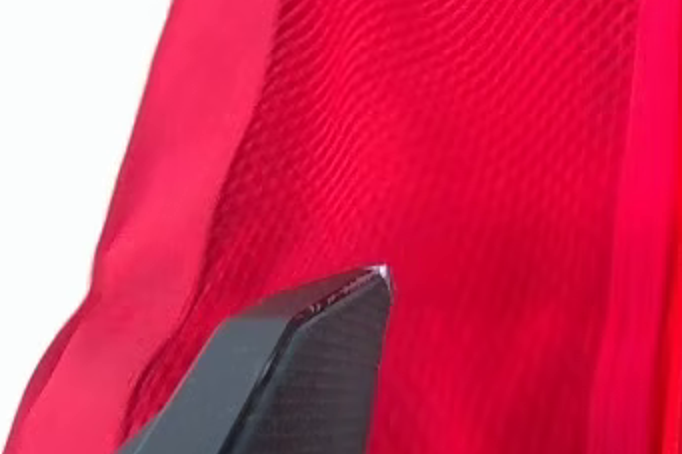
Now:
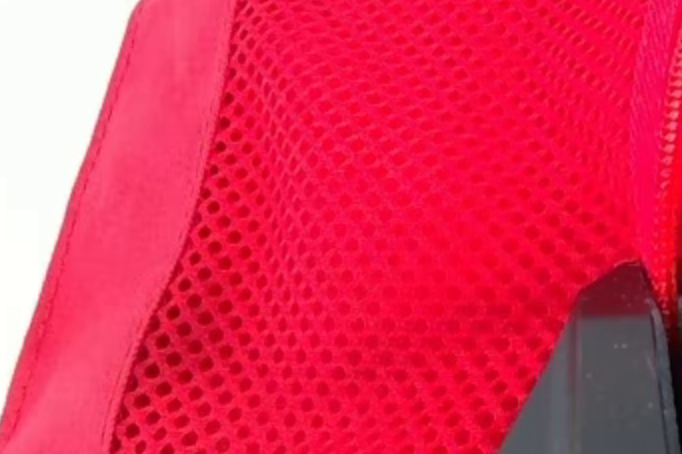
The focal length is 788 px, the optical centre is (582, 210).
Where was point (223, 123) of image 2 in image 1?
[288, 0]
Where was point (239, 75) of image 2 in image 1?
out of view
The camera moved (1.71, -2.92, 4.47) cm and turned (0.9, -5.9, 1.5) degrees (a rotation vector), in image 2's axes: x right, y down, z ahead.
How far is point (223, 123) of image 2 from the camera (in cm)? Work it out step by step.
Same point in image 1: (288, 0)
Lens distortion: small
Corrected for the turn = (288, 0) rotated by (-0.9, 5.9, -1.5) degrees = (373, 26)
Parallax in x = 373 - 223 = 150 px
Pixels from centre = 373 - 582 = -209 px
Depth = (focal length × move right - pixels from centre × move ahead) / parallax = (788 × 1.71 - (-209) × 4.47) / 150 = (1347.48 - (-934.23)) / 150 = 2281.71 / 150 = 15.2 cm
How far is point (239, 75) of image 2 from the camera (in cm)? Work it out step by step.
Same point in image 1: out of view, so can't triangulate
Depth ≈ 15.2 cm
